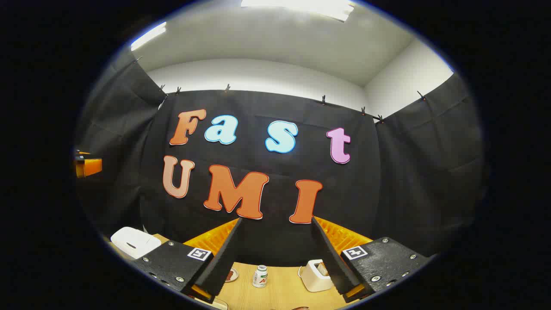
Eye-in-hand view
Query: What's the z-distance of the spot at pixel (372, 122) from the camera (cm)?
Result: 100.9 cm
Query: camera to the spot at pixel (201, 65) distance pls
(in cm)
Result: 155.5 cm
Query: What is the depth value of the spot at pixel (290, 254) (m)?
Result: 0.645 m
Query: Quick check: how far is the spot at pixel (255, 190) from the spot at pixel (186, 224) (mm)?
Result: 569 mm
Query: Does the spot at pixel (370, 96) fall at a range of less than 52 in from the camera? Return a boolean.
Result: False
